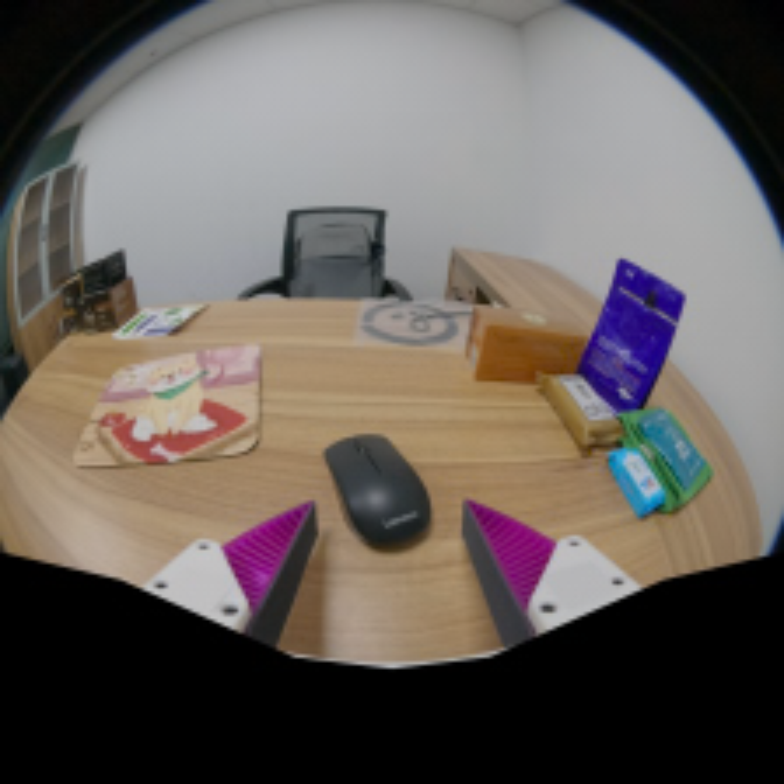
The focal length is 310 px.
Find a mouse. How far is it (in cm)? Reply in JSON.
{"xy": [386, 502], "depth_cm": 19.4}
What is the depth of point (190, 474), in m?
0.222
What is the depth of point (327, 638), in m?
0.136
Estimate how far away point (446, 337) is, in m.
0.461
